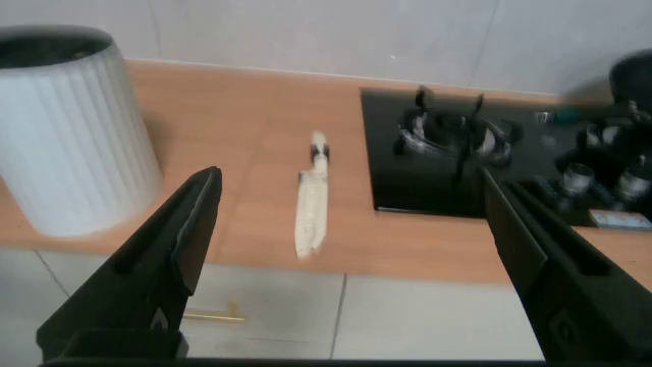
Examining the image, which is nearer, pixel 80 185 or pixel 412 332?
pixel 80 185

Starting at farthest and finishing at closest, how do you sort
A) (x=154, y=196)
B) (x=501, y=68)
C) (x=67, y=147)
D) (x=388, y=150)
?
(x=501, y=68), (x=388, y=150), (x=154, y=196), (x=67, y=147)

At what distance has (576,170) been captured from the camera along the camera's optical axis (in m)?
0.540

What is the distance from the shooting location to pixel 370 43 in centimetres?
82.1

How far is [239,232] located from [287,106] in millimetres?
375

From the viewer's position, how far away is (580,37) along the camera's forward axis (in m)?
0.798

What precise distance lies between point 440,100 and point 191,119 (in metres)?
0.552

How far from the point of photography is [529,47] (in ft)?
2.683

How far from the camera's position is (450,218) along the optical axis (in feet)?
1.576

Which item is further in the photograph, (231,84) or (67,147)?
(231,84)

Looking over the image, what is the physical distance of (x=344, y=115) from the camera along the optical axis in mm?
706

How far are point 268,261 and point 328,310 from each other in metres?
0.167

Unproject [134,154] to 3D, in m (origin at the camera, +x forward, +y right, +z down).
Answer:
(0.400, -0.230, -0.035)

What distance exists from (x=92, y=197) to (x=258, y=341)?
1.187 feet

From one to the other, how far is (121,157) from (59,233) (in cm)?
11.6

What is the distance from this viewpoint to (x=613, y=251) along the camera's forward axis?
461mm

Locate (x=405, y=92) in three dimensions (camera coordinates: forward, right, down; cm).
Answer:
(82.5, 19.9, -22.5)

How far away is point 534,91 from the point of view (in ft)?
2.944

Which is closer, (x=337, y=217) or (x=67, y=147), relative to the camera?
(x=67, y=147)

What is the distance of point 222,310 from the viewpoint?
49.4 cm

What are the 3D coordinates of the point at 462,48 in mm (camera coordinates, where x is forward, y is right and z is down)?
(823, 339, -335)

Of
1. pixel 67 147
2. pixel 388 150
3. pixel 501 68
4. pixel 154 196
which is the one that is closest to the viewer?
pixel 67 147

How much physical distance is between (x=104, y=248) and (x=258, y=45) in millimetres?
615
